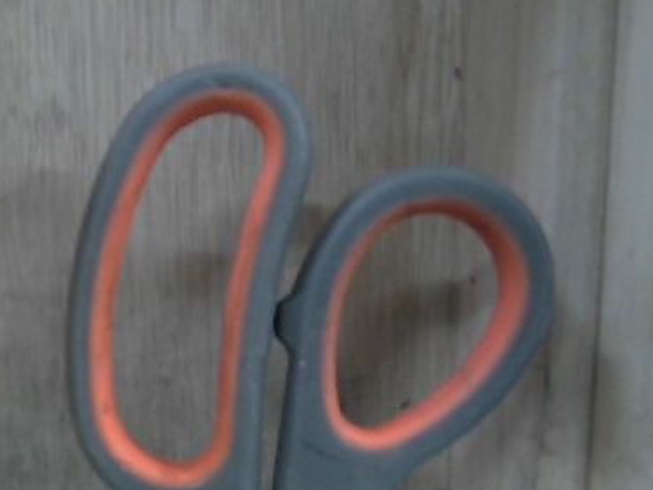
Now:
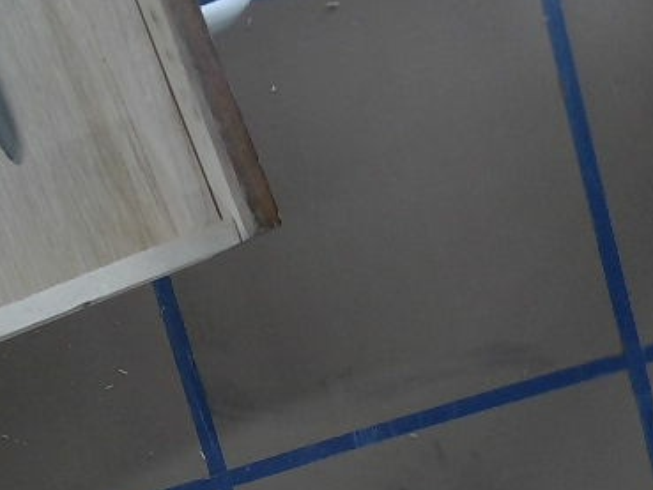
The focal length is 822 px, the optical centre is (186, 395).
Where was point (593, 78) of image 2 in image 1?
out of view
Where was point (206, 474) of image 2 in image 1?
out of view
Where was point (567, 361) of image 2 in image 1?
out of view
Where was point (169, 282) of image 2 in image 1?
out of view
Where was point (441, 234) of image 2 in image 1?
out of view
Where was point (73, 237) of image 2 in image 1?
out of view
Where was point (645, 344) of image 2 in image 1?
out of view
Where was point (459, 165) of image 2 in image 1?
out of view
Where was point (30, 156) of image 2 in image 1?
out of view
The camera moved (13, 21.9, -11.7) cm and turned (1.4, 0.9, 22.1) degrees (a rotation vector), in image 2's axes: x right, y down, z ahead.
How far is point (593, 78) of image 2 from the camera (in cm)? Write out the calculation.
Same point in image 1: out of view, so can't triangulate
Depth ≈ 43.8 cm
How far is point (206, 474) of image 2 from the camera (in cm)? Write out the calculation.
Same point in image 1: out of view, so can't triangulate
Depth ≈ 44.8 cm
